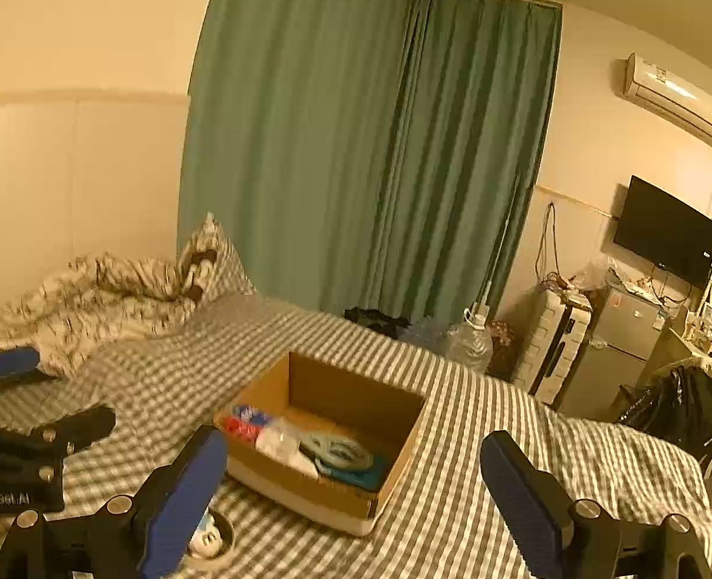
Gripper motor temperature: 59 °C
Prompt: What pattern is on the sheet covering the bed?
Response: Checkered

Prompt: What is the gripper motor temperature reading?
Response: 59 °C

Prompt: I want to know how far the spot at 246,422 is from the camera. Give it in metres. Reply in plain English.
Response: Relative to the camera, the spot at 246,422 sits at a depth of 0.40 m.

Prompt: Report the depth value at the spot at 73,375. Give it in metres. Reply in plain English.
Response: The z-distance from the camera to the spot at 73,375 is 0.48 m.

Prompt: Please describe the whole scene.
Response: A bed with a black-and-white checkered sheet fills the foreground, with an open cardboard box of small items on it and dark gripper fingers with blue pads in front. Behind it are long green curtains and a rumpled patterned blanket. On the right are a suitcase, a small fridge, a wall-mounted screen and an air conditioner.

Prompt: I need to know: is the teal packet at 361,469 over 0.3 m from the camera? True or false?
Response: True

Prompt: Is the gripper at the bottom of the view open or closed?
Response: It is open.

